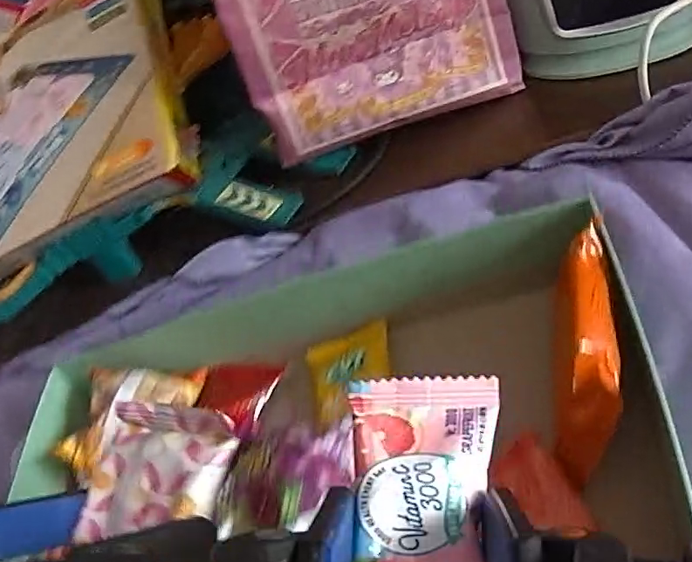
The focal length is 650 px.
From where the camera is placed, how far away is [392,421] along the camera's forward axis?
0.155 meters

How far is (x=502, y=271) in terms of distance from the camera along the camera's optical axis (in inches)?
13.99

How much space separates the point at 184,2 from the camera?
59.0 cm

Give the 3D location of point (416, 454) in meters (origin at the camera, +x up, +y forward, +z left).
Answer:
(-0.040, 0.147, -0.016)

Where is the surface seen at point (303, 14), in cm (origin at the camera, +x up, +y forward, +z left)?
(18.9, 43.2, 3.4)

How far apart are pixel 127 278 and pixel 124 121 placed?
0.149m

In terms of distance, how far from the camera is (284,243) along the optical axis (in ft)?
1.649

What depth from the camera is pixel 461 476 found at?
0.142 m

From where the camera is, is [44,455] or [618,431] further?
[44,455]

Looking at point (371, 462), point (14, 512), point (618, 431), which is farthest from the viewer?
point (618, 431)

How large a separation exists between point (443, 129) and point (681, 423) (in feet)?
1.087

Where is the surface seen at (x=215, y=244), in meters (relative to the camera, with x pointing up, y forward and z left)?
(0.029, 0.504, 0.103)

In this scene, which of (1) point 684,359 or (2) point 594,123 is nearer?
(1) point 684,359

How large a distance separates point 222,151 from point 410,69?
180mm

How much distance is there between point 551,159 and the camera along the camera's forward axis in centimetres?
44.7

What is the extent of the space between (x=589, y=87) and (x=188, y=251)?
1.196 ft

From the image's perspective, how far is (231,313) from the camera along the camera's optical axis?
0.390 meters

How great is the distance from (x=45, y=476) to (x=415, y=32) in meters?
0.419

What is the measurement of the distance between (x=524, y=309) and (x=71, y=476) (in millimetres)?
327

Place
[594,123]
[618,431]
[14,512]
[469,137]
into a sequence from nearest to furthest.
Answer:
[14,512] < [618,431] < [594,123] < [469,137]

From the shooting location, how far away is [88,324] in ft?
1.823

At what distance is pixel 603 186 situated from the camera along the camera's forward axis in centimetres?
39.6

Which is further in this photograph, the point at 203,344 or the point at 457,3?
the point at 457,3
